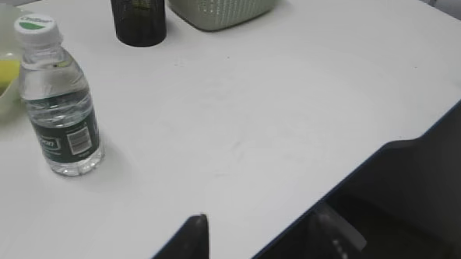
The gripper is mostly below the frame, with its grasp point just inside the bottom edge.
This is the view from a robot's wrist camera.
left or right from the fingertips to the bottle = left
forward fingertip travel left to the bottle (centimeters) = 23.0
